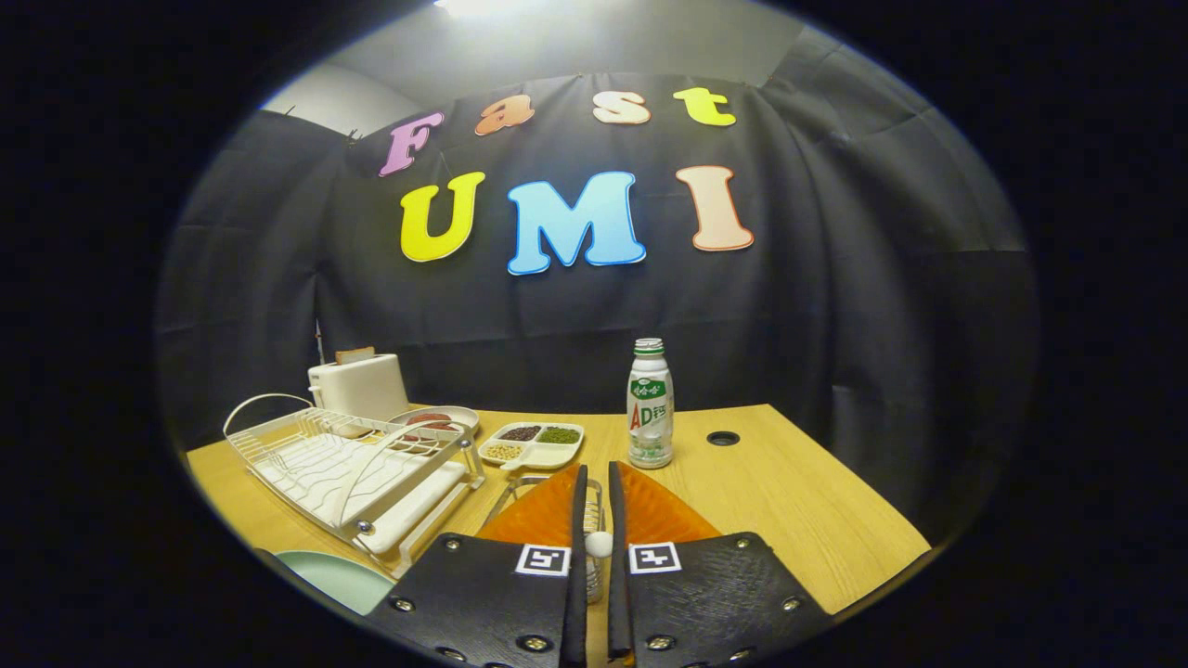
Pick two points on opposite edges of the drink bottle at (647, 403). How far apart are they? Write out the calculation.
True size ≈ 6.0 cm
Opposite edges: (626, 403), (674, 403)
Size in pixels = 674 - 626 = 48 px
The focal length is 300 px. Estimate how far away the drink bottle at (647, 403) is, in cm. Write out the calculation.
Distance = focal length * true size / size in pixels = 300 * 6.0 / 48 = 37.5 cm
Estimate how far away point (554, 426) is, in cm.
52.3
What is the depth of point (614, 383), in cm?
72.8
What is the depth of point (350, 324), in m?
0.725
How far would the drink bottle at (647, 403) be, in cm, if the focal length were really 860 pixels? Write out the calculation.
Distance = focal length * true size / size in pixels = 860 * 6.0 / 48 = 107.5 cm
